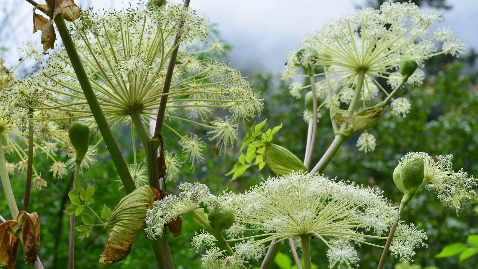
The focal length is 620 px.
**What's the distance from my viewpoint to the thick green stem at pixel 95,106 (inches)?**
18.9 inches

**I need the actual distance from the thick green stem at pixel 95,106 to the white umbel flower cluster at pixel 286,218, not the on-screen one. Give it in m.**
0.174 metres

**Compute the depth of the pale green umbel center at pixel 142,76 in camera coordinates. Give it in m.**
0.551 metres

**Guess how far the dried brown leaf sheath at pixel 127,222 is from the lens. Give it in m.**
0.480 metres

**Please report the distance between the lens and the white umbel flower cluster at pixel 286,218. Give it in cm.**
49.4 centimetres

